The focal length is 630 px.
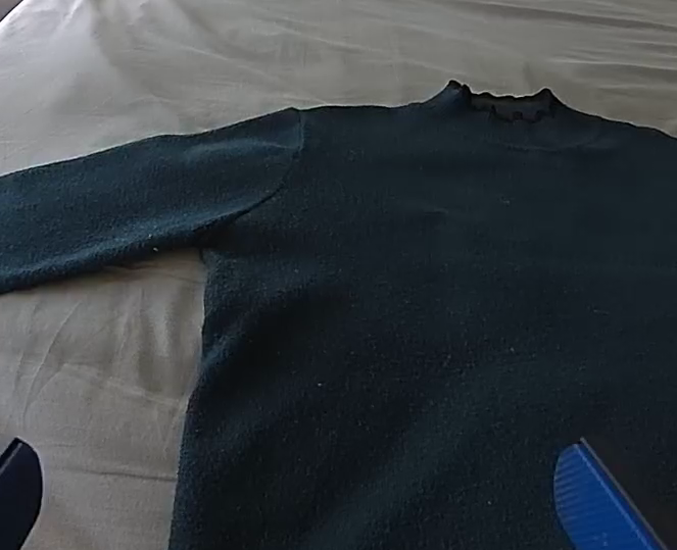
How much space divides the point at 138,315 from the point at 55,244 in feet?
0.279

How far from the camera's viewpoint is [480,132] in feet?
1.631

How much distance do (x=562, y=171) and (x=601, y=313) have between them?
0.500 ft

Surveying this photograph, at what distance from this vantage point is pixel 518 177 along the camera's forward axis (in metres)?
0.447

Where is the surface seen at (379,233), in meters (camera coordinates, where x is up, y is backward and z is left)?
(0.026, -0.389, -0.026)

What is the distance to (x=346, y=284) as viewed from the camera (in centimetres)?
35.6

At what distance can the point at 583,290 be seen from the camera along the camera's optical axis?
362 millimetres

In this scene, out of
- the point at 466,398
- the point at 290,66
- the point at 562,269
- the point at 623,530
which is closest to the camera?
the point at 623,530

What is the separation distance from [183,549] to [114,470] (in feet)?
0.178

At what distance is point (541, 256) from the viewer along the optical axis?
1.245 feet

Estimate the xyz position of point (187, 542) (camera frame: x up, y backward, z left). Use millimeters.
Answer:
(-112, -239, 61)

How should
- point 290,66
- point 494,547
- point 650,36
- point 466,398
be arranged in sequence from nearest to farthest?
point 494,547 → point 466,398 → point 290,66 → point 650,36

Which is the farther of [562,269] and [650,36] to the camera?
[650,36]

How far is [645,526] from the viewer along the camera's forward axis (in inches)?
3.17

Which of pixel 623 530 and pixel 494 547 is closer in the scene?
pixel 623 530

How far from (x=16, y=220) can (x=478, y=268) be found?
304mm

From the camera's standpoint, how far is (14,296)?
1.112 ft

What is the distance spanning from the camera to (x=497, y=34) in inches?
26.97

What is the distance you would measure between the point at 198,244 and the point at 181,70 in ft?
0.885

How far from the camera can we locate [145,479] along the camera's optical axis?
0.265 meters

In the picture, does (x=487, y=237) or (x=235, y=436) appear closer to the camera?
(x=235, y=436)

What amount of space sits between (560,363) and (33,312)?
297mm

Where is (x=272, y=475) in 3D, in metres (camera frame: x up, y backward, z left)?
(-0.089, -0.267, 0.029)
